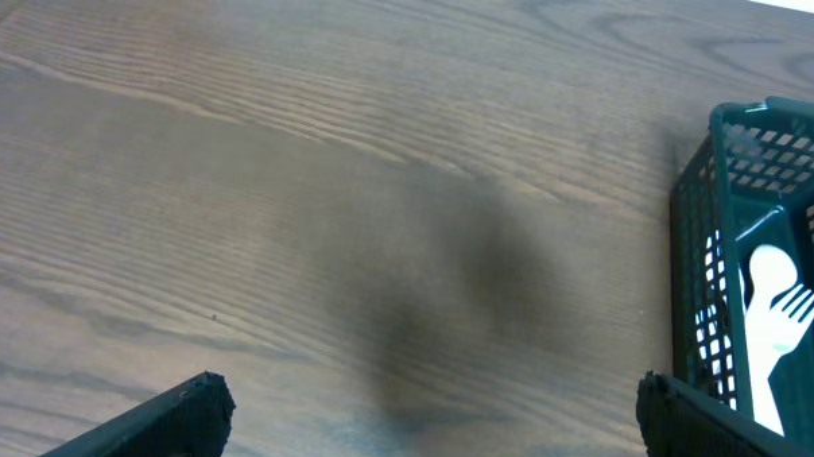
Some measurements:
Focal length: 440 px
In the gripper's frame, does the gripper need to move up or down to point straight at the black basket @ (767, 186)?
Down.

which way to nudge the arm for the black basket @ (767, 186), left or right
Right.

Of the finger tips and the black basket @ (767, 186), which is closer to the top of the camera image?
The black basket @ (767, 186).

